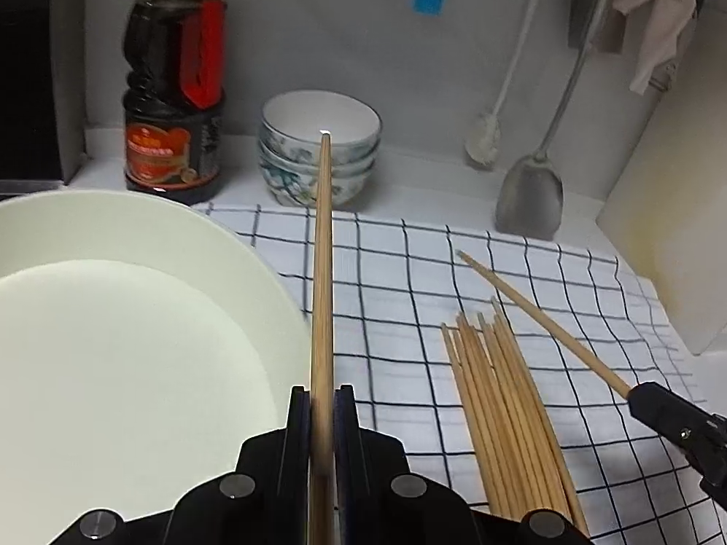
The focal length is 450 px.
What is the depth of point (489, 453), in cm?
27.6
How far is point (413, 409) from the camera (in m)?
0.300
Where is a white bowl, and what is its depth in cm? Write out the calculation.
Location: (294, 122)
Endpoints: (262, 122), (380, 134)
Span in pixels = sqrt((380 - 262)^2 + (134 - 122)^2) = 119 px
Actual span: about 11.0 cm
Distance from the camera = focal length * actual span / span in pixels = 450 * 11.0 / 119 = 41.6 cm
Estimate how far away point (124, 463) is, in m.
0.209
